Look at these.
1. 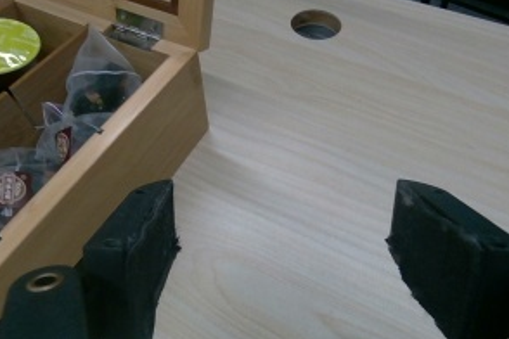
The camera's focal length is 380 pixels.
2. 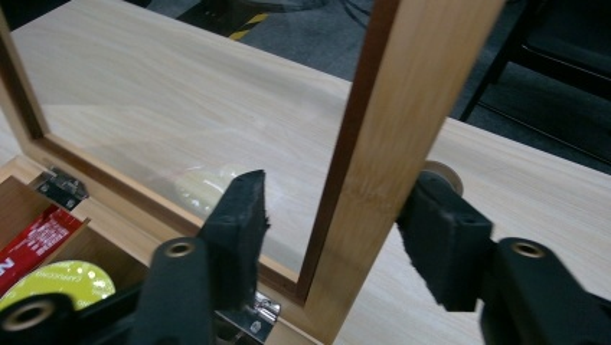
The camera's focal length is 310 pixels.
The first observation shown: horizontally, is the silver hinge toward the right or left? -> Left
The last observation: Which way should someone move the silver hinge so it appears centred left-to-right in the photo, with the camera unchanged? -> Right
